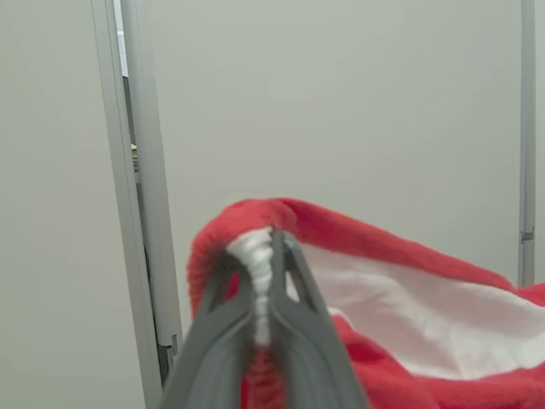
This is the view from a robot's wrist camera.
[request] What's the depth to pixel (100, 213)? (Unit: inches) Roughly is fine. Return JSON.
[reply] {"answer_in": 24}
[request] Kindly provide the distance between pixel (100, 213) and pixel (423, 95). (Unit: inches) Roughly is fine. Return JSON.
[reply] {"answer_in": 27}
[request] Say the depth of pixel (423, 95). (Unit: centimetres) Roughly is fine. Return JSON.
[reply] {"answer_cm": 94}
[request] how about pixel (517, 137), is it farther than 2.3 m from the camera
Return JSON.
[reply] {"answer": false}
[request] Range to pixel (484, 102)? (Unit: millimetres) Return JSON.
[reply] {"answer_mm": 1037}
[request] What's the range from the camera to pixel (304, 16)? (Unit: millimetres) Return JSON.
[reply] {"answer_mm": 771}
